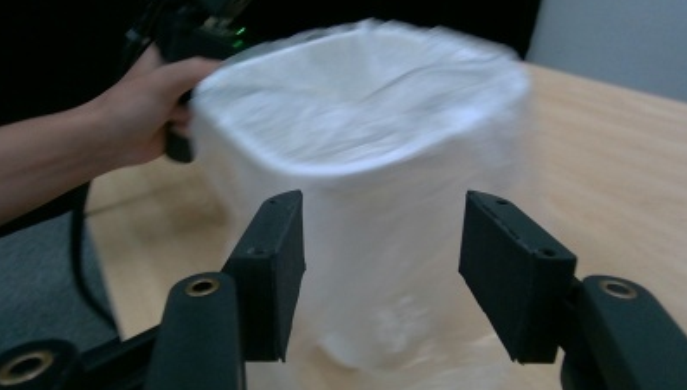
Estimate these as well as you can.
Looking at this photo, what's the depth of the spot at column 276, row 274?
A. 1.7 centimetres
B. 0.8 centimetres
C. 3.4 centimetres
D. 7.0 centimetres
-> D
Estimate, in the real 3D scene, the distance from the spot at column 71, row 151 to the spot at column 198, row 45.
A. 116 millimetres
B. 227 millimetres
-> A
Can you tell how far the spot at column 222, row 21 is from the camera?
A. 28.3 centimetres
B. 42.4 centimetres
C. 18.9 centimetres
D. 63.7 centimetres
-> A
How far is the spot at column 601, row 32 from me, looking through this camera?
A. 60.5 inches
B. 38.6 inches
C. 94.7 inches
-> A
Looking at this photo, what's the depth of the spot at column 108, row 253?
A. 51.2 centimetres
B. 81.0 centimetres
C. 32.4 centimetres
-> C
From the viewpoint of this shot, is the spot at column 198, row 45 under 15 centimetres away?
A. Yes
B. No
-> B
